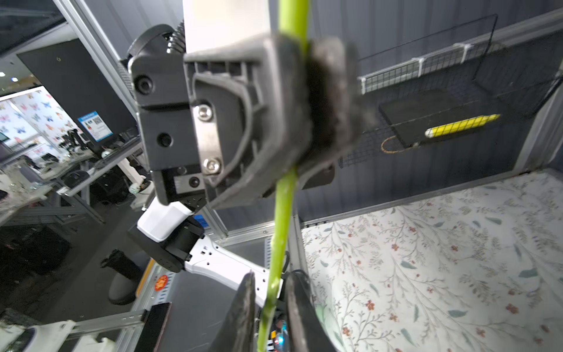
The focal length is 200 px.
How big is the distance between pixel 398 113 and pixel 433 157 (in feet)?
0.85

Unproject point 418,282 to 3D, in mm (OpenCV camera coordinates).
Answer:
(340, 240, 454)

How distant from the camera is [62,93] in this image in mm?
491

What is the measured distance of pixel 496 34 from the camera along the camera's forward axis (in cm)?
42.2

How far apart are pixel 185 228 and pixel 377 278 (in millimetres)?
467

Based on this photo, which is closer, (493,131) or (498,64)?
(498,64)

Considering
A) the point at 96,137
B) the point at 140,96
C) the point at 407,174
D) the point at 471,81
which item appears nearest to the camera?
the point at 140,96

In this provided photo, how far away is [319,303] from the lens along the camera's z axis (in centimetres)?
48.7

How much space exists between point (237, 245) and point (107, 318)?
442 mm

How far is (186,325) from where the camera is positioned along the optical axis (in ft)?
1.78

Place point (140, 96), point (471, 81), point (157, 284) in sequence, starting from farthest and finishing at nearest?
1. point (157, 284)
2. point (471, 81)
3. point (140, 96)

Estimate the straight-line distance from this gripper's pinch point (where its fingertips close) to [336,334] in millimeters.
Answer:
462

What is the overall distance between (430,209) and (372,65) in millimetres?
424

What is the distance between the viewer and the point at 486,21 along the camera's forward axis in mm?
415

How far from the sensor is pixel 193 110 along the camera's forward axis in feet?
0.26

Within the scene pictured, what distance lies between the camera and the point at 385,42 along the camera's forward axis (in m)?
0.44

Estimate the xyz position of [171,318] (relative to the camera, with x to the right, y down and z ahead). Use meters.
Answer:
(-0.288, 0.399, 0.572)

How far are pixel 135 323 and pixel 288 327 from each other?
28.92 inches

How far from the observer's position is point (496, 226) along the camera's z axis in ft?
1.60

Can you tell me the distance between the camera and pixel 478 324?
37.5 centimetres

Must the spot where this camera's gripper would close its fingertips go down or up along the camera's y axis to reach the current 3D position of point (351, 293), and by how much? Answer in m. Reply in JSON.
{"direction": "down", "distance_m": 0.228}

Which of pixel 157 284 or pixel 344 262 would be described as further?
pixel 157 284

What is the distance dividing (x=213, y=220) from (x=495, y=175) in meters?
0.91

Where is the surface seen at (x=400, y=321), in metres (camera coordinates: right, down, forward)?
(0.273, 0.296, 0.413)

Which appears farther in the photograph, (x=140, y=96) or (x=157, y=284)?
(x=157, y=284)

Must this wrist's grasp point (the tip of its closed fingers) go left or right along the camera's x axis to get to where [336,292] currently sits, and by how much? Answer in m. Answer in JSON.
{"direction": "right", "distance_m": 0.165}

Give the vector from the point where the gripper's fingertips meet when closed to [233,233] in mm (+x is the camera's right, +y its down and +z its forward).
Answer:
(-146, 171, 666)
